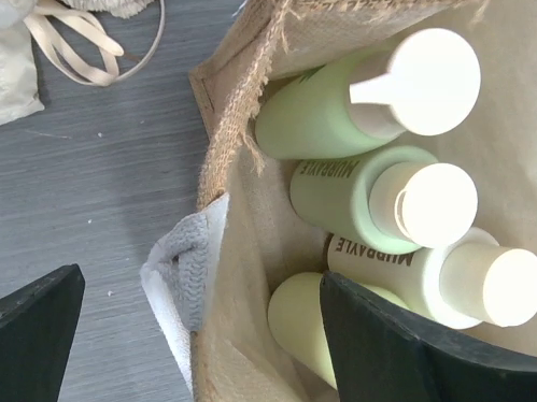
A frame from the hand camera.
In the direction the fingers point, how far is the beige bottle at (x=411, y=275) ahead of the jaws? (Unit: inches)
around 2.6 inches
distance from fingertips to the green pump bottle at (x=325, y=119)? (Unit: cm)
around 14.5 centimetres
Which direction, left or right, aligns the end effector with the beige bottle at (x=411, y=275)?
right
